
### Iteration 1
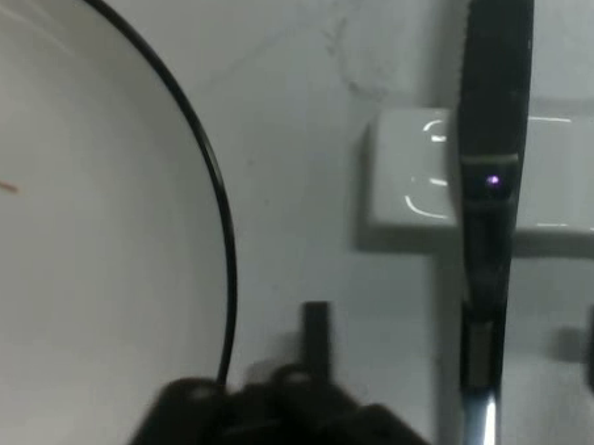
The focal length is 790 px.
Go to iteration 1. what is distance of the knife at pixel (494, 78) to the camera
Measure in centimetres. 18.5 cm
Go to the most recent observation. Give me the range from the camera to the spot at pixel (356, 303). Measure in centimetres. 20.8 cm

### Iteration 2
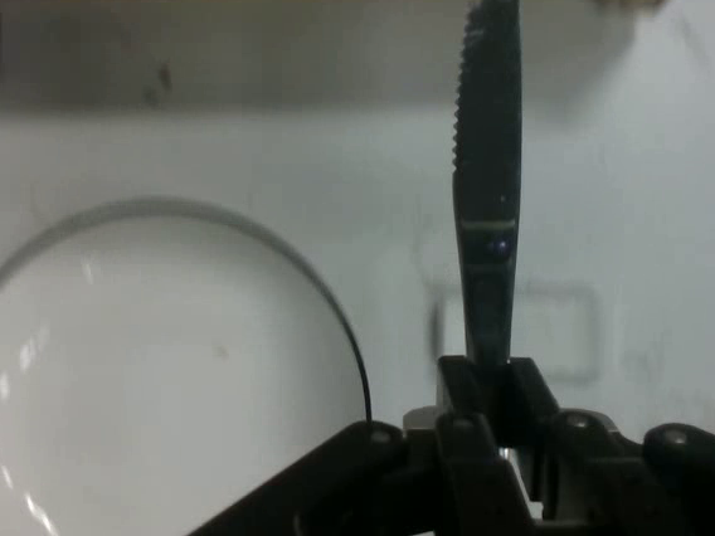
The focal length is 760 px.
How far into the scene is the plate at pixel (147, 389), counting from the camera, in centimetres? 33.5 cm
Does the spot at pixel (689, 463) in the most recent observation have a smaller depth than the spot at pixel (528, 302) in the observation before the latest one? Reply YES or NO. YES

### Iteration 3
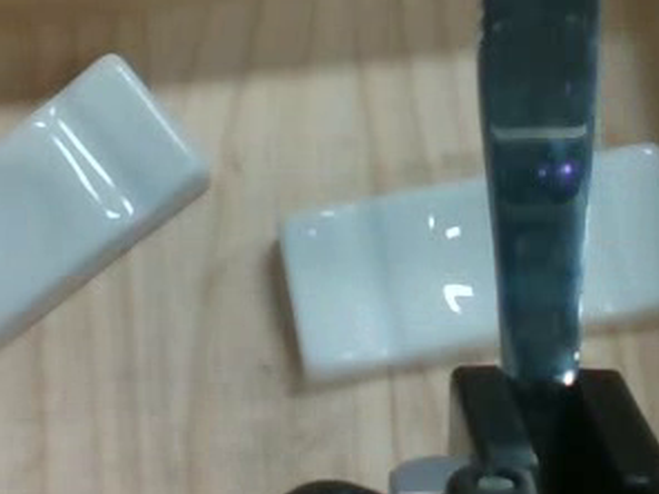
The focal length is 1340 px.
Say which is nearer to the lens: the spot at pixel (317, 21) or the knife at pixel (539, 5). The knife at pixel (539, 5)
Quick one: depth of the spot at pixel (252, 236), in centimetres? 39.6 cm
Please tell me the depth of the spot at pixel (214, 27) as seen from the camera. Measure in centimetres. 41.4 cm
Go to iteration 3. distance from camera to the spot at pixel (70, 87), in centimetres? 38.8 cm
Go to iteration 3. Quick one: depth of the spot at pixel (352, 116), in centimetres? 40.4 cm
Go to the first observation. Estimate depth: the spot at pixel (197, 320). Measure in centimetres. 20.7 cm
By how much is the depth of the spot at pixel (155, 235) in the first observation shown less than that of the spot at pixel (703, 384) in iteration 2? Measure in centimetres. 11.8 cm
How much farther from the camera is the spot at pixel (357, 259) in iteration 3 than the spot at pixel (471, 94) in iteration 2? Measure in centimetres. 20.8 cm
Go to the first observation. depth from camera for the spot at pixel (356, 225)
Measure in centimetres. 21.0 cm
